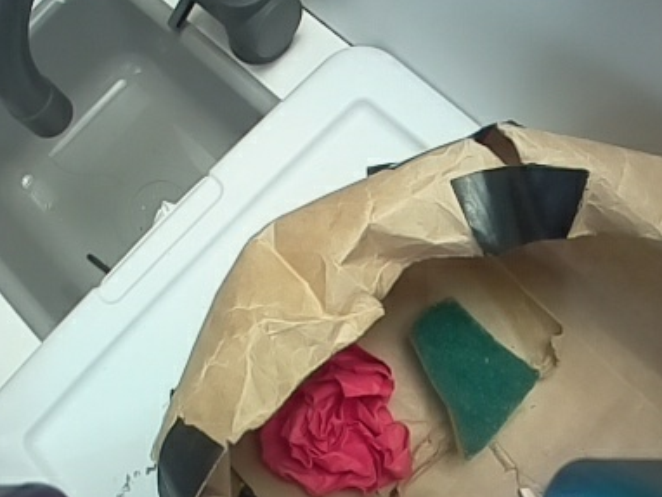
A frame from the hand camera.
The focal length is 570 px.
For point (101,174) and point (97,355), how much farther from the camera is the first? Give it in centimetres. Roughly 11.6 cm.
Can you tell how far point (212,262) is from the camera? Give it in centimetres. 28.0 cm or so.
Need depth of point (503,296) from the camera. Give it in centimetres. Estimated at 25.2 cm.
Please determine how far apart point (47,466) and point (101,174) are. Give it in centimetres. approx 20.5 cm
Is point (47,466) more than 50 cm from where the picture was taken? Write 1 for yes and 0 for no. 0
How far back from the lens is point (42,409)? Give it in centimetres. The camera is 26.5 cm from point (42,409).
How far away from the viewer does point (494,449) sit? Give it in centimetres. Its depth is about 24.1 cm.
Tell me the distance between point (212,262) and point (494,449). Give it in centimetres. Just about 15.6 cm.
